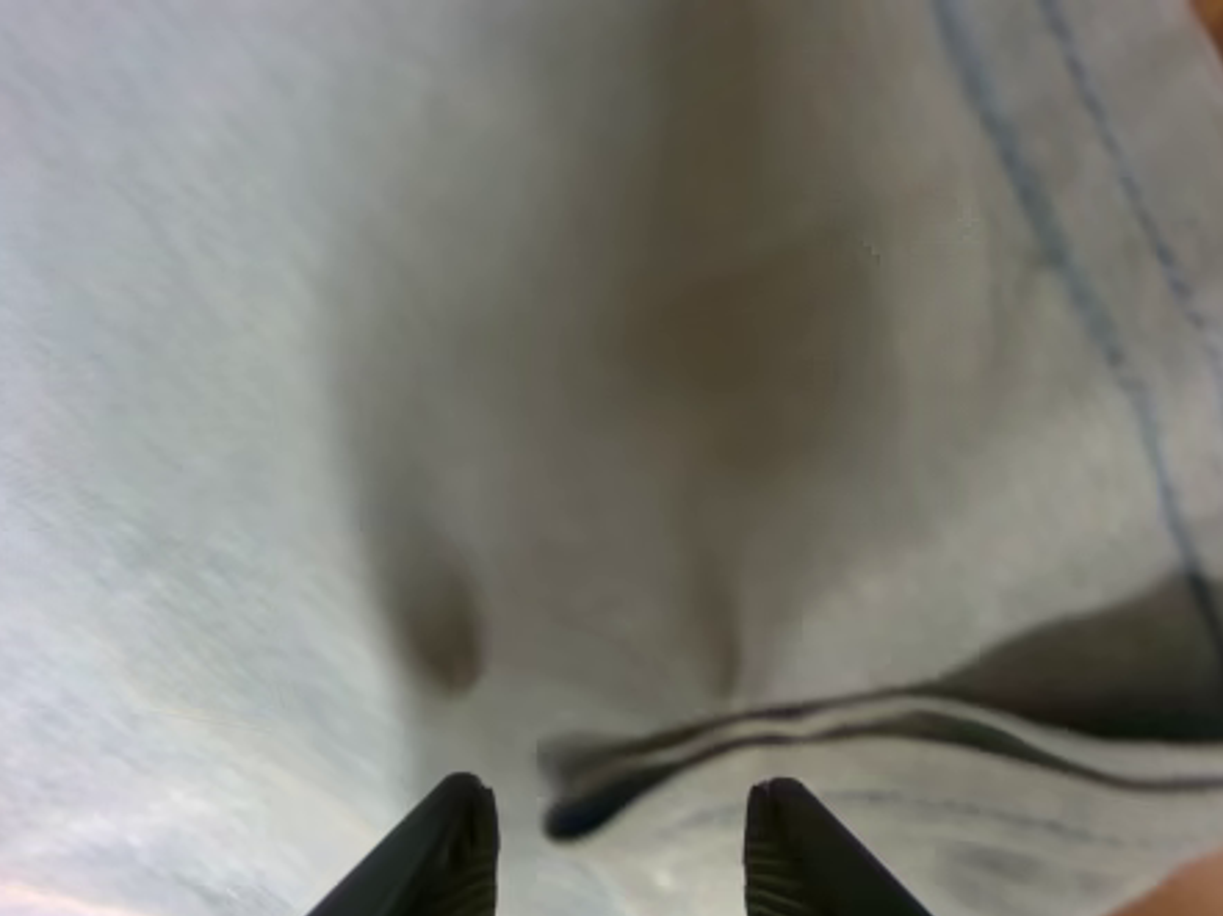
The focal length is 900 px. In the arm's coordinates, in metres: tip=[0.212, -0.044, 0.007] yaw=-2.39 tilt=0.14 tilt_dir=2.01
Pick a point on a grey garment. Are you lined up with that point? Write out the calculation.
Grey garment: at (438, 386)
Spot straight below the gripper: (623, 705)
Offset right in the picture ~ -0.018 m
Offset up in the picture ~ 0.042 m
Picture right, in the arm's axes = (cos(yaw), sin(yaw)) = (cos(-2.39), sin(-2.39)) = (-0.731, -0.683)
Picture up, in the arm's axes = (-sin(yaw), cos(yaw)) = (0.683, -0.731)
Move = offset right * picture right + offset up * picture up = -0.018 * (-0.731, -0.683) + 0.042 * (0.683, -0.731) = (0.042, -0.018) m
Goal = tip + move = (0.212, -0.044) + (0.042, -0.018) = (0.254, -0.062) m
Length of the move = sqrt(0.042**2 + (-0.018)**2) = 0.046 m
Lined up (within 0.02 m)? 0.046 >= 0.02, so no
